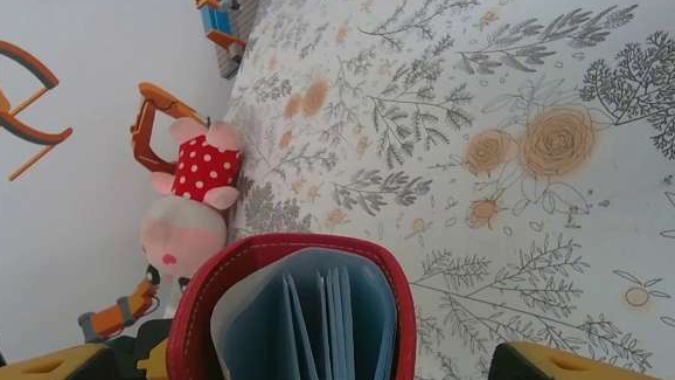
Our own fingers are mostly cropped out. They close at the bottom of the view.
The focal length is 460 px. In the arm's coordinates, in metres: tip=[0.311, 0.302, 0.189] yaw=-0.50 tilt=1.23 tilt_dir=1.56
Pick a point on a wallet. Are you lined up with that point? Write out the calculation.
Wallet: at (292, 345)
Spot straight below the gripper: (337, 371)
Offset right in the image: about -0.008 m
Offset up in the image: about 0.006 m
Image right, in the arm's axes = (cos(yaw), sin(yaw)) = (cos(-0.50), sin(-0.50)) = (0.878, -0.479)
Image up, in the arm's axes = (-sin(yaw), cos(yaw)) = (0.479, 0.878)
Move = offset right * image right + offset up * image up = -0.008 * (0.878, -0.479) + 0.006 * (0.479, 0.878) = (-0.004, 0.009) m
Goal = tip + move = (0.311, 0.302) + (-0.004, 0.009) = (0.307, 0.311) m
Distance to move = sqrt((-0.004)^2 + 0.009^2) = 0.010 m
Lined up (within 0.02 m)? 0.010 < 0.02, so yes
